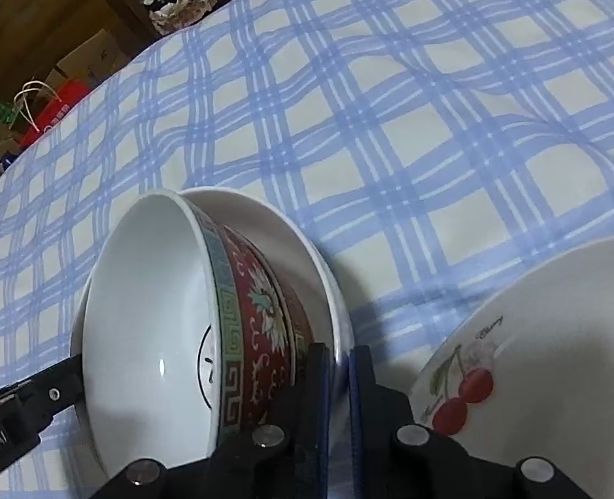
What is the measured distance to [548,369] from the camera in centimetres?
12.1

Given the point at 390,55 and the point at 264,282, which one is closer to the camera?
the point at 264,282

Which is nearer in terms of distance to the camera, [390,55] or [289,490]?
[289,490]

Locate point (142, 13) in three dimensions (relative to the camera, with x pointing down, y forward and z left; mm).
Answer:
(-745, 1046, 537)

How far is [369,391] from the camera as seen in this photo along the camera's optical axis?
96mm

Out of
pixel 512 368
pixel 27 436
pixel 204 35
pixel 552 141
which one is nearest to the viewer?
pixel 27 436

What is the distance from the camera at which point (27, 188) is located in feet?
1.202

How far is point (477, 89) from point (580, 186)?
0.081 m

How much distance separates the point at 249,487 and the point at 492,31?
25.9 centimetres

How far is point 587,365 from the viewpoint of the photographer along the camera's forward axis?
116 mm

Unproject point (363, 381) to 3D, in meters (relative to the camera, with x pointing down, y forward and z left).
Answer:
(0.034, 0.100, -0.015)

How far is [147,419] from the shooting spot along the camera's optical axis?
0.161m

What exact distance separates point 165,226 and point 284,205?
68 mm

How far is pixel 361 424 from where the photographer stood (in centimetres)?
8.6

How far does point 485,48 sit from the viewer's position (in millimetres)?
202

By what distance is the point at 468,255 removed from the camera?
0.157 metres

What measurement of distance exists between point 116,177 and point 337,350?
249 mm

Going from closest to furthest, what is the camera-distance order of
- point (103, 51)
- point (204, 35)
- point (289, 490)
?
1. point (289, 490)
2. point (204, 35)
3. point (103, 51)

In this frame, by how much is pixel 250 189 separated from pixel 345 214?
0.059m

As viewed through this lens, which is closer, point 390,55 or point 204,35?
point 390,55

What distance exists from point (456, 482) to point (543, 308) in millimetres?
81

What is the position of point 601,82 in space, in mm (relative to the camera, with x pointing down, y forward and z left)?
(-93, 163, -159)

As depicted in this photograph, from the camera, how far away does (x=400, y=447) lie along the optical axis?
0.245 ft
